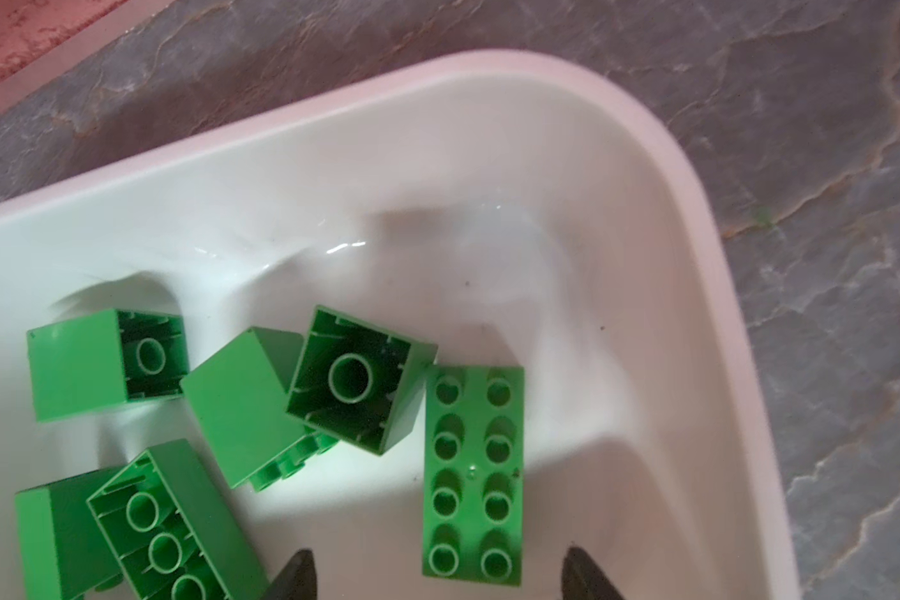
Input: Does the long brick @ (472, 475) have a width larger than 10 millimetres? Return JSON.
Output: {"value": true}
